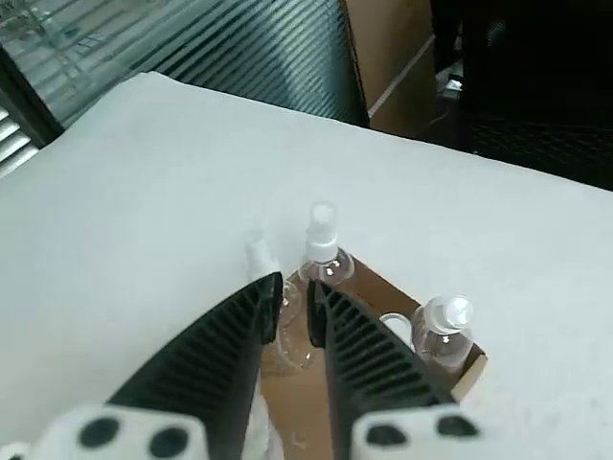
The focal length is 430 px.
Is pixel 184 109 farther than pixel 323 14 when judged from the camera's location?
No

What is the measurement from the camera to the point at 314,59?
1.078 m

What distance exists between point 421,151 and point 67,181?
461 mm

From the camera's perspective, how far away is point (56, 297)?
466mm

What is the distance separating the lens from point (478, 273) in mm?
390

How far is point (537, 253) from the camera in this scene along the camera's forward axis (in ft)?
1.285

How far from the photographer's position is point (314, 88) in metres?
1.118

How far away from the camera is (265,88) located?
985 millimetres

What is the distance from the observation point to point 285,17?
38.18 inches

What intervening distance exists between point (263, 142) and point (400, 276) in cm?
26.1

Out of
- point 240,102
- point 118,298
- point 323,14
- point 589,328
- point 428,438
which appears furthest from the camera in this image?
point 323,14

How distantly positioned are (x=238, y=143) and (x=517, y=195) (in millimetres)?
335

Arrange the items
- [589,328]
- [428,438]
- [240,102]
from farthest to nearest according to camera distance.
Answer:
1. [240,102]
2. [589,328]
3. [428,438]

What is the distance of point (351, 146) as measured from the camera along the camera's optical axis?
1.721 feet

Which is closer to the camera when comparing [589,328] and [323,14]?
[589,328]

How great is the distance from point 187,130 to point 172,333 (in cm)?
30.4

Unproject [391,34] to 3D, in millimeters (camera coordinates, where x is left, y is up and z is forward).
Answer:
(-237, 501, 1150)

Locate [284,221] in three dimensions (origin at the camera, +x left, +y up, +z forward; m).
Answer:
(0.018, 0.003, 0.473)

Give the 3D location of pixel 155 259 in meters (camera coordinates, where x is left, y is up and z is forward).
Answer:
(0.158, -0.038, 0.473)

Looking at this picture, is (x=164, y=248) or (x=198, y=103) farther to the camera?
(x=198, y=103)

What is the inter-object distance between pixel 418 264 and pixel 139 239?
0.307 meters

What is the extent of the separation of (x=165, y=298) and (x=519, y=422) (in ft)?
1.075

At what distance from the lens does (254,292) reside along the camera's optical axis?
12.3cm
